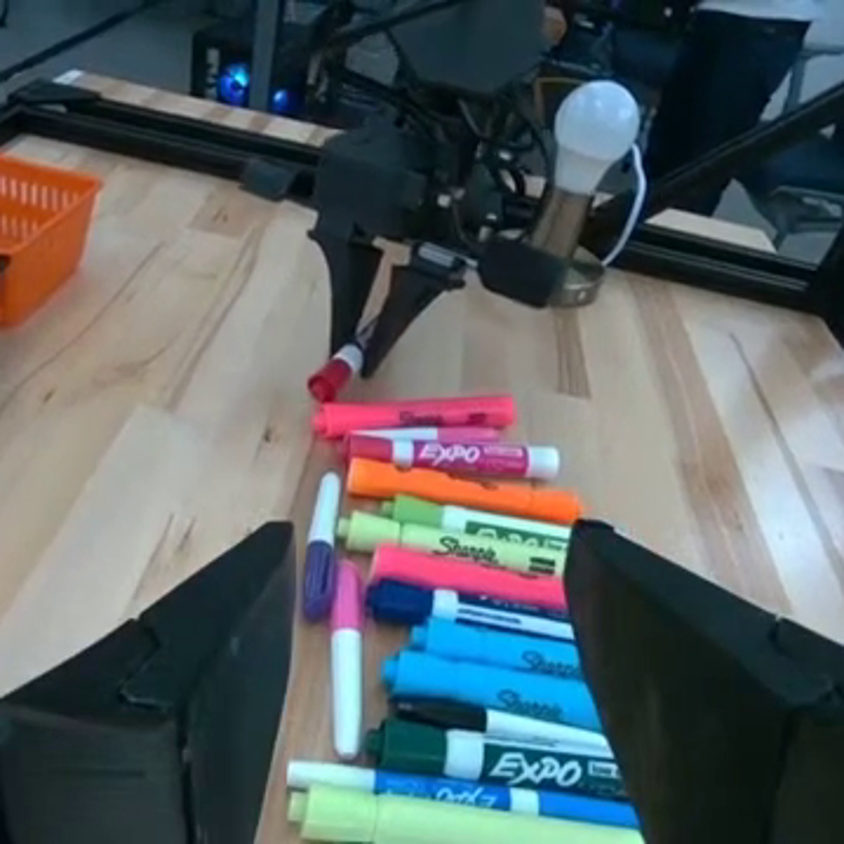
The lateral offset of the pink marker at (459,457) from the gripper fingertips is 0.038 metres to the right.
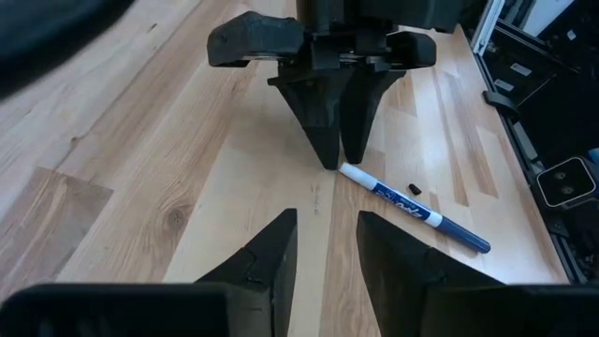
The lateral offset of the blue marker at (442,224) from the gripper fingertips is 0.099 metres to the right.
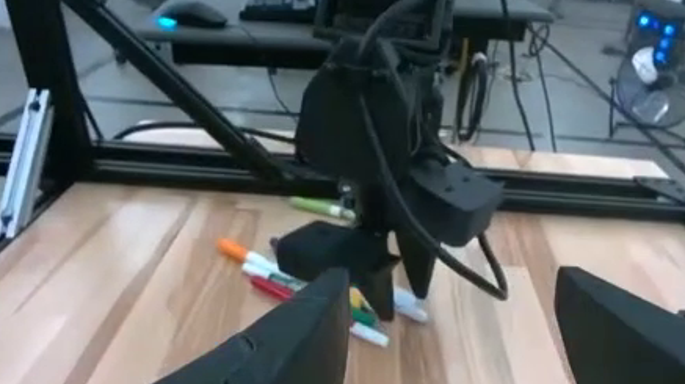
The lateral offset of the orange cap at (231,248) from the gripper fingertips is 0.175 metres to the left.
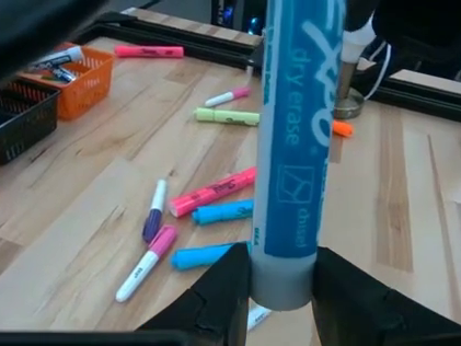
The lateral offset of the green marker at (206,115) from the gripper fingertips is 0.072 metres to the left.
